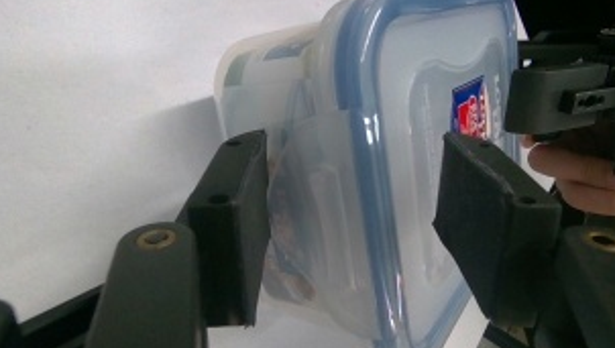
Estimate the extra distance from the camera to the point at column 37, row 55 compared with the point at column 56, row 328. In centimetres, please. Don't use digits. Four centimetres.
Does the point at column 249, row 27 sit beyond the 7 centimetres mark from the camera? Yep.
How far does the camera sit from the point at column 491, row 76? In centimetres, please. Don't use digits. Fifteen centimetres.
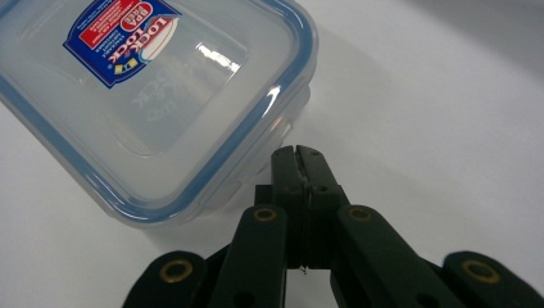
Does the point at column 465, row 23 sit beyond the 23 centimetres mark from the camera? Nope.
How far does the camera sit from the point at column 350, row 158? In centimetres, please. Don't use digits. Thirteen centimetres.
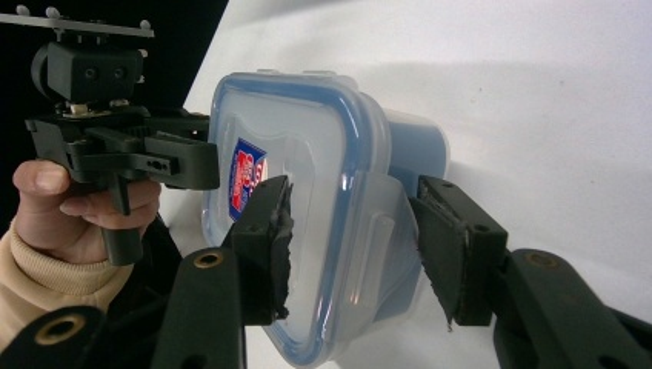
Does the point at column 276, row 88 sit beyond the 30 centimetres mark from the camera? Nope.
How far does the camera sit from the point at column 509, row 236? In centimetres, please. Don't use digits. Twelve centimetres.
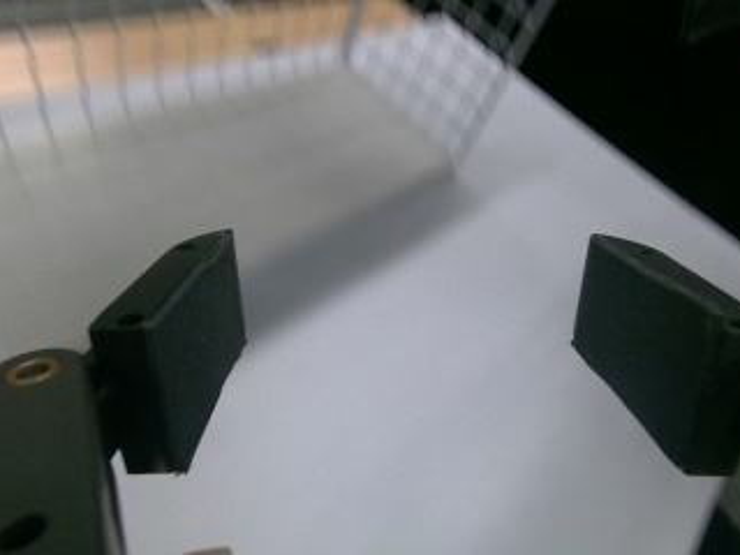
Does the point at column 537, row 435 sit beyond the 39 centimetres mark from the camera? Nope.
How far does the camera sit from the point at column 576, row 477? In centimetres, please. Don't use digits. Twenty-nine centimetres.
